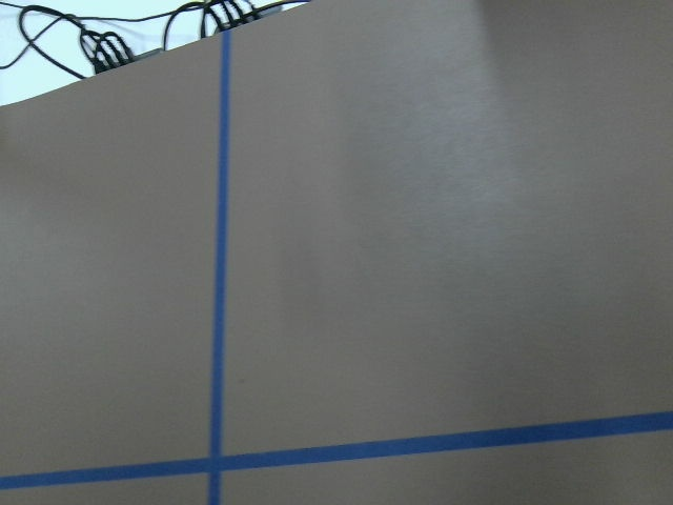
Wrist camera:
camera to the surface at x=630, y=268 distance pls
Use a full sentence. From the lens, the surface at x=630, y=268 is about 12.2 inches away.
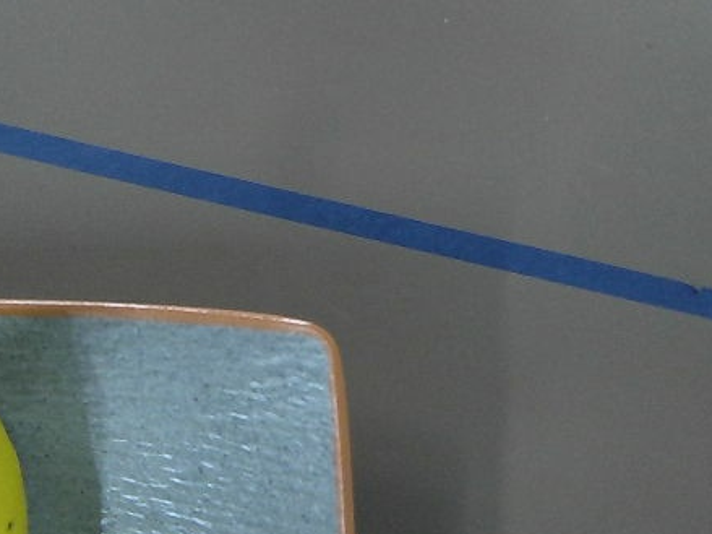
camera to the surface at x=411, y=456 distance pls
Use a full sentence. From the lens, the surface at x=411, y=456 is about 10.4 inches away.
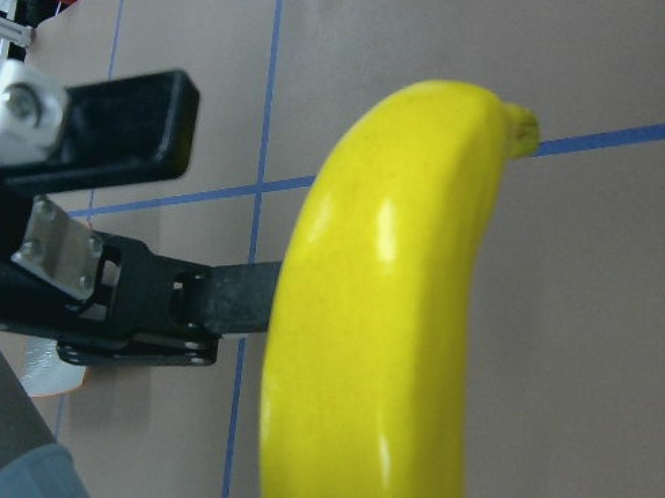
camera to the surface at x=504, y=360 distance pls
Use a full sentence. From the lens, the surface at x=504, y=360 is about 17.1 inches away.
